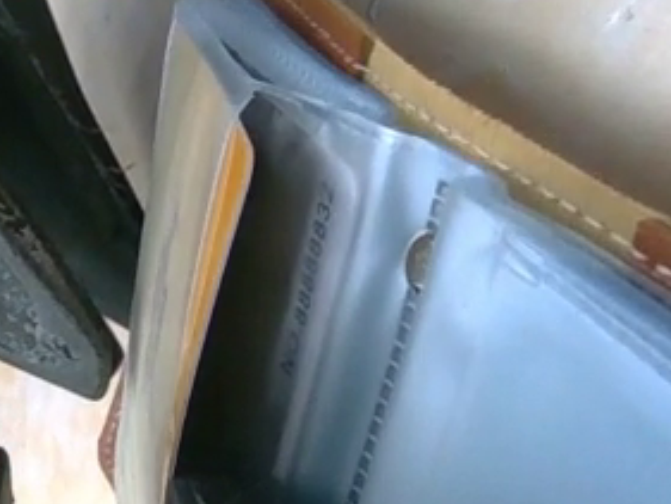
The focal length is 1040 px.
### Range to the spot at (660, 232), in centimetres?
9.5 centimetres

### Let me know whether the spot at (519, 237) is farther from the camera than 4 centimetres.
yes

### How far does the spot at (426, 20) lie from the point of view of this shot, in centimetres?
13.9 centimetres

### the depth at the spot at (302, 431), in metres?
0.119 metres

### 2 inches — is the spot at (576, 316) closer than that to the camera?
no

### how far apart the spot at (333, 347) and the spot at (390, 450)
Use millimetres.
13 millimetres

